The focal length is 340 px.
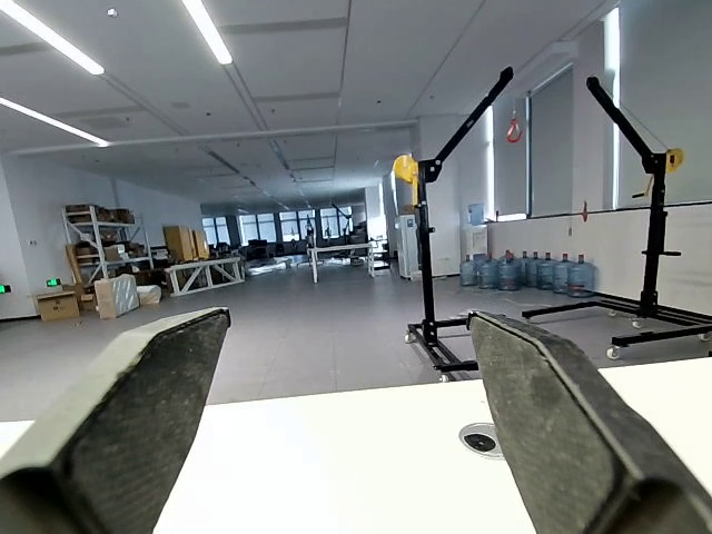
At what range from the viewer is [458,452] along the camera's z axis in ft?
1.055

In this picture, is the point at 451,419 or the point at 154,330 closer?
the point at 154,330

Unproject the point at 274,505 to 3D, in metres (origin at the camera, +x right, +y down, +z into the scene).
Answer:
(-0.069, 0.180, 0.282)

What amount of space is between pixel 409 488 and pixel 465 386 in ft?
0.618

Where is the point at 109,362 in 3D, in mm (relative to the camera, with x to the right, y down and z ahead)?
(-46, 13, 62)

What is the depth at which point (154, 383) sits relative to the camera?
65 mm

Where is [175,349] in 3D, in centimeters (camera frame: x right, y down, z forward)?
(-3.8, 1.2, 7.0)

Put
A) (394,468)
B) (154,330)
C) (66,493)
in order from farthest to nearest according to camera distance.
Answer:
(394,468)
(154,330)
(66,493)

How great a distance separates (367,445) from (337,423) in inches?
2.17

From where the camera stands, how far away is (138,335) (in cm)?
6.8

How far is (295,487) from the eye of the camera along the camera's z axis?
0.980 feet

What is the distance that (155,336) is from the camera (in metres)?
0.067

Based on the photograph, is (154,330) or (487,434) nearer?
(154,330)

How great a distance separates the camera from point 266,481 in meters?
0.309

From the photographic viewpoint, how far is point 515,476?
0.075 meters

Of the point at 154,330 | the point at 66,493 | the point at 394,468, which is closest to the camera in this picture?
the point at 66,493

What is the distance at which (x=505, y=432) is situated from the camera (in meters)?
0.078

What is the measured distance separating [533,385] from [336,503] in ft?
0.879

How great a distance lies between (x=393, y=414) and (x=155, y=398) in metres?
0.362

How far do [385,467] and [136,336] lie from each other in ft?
0.973

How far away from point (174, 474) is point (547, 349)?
0.081 metres

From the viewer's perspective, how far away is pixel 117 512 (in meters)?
0.056
